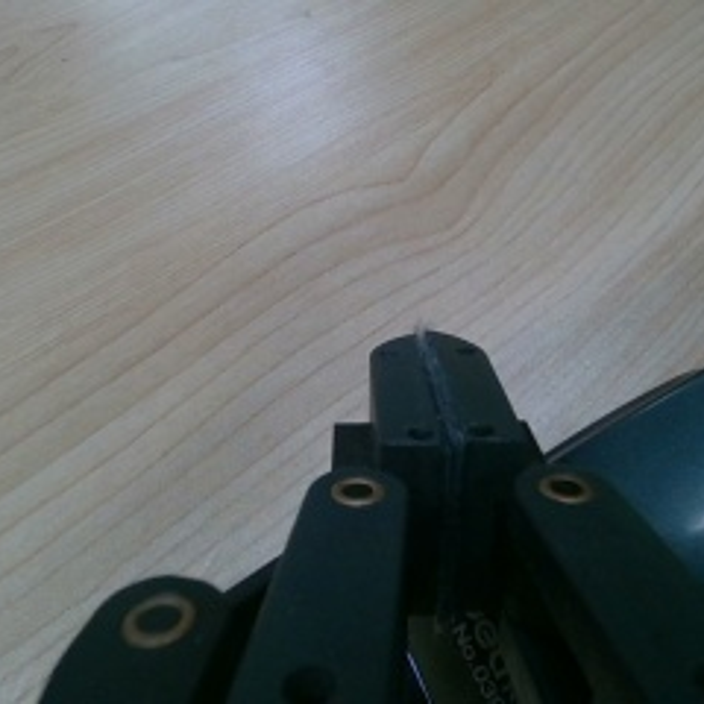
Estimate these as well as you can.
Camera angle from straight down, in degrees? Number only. 31
